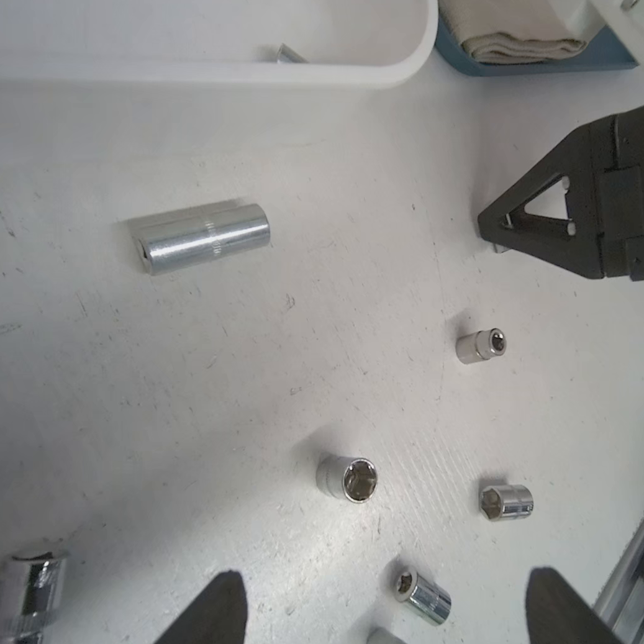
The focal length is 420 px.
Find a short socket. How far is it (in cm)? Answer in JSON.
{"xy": [477, 346], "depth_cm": 22.6}
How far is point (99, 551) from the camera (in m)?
0.136
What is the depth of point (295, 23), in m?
0.216
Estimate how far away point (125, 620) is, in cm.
13.8
